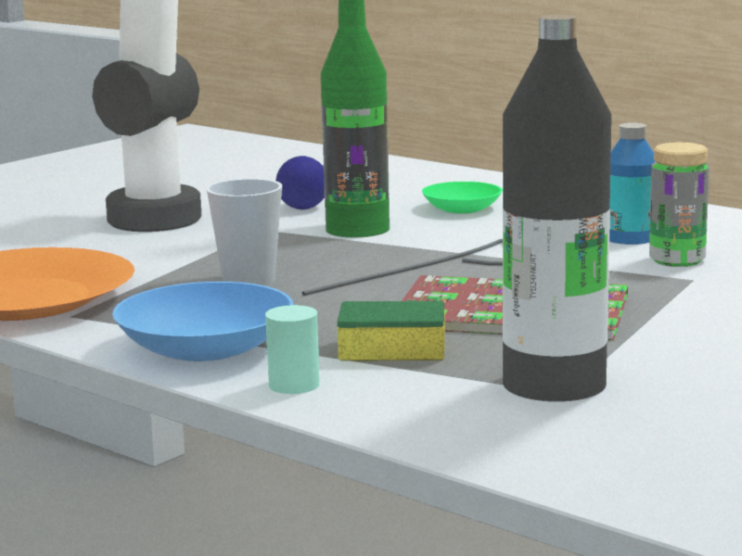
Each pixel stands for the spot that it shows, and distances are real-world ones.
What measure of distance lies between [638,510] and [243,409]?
1.185 ft

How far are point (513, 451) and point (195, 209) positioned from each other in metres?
0.788

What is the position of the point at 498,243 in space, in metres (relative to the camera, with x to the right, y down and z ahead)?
(0.144, -0.039, 1.771)

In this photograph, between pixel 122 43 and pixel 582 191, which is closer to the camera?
pixel 582 191

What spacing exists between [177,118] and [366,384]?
644 mm

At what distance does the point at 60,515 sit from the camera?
124.30 inches

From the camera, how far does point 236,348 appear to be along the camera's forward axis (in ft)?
4.571

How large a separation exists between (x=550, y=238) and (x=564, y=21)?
0.172 metres

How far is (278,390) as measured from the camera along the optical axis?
1338 mm

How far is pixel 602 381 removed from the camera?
1318mm

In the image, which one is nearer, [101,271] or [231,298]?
[231,298]

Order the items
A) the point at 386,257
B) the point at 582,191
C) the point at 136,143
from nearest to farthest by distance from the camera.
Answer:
the point at 582,191
the point at 386,257
the point at 136,143

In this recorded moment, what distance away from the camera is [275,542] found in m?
3.017

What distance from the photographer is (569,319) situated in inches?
50.43

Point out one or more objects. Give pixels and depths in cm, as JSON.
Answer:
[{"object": "bottle", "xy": [631, 186], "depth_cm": 174.2}, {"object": "bowl", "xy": [462, 195], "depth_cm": 196.7}]

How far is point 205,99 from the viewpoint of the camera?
539.4 centimetres

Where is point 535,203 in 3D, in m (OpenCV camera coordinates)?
(0.132, -0.060, 1.258)

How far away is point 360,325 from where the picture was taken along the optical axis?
1.398 metres
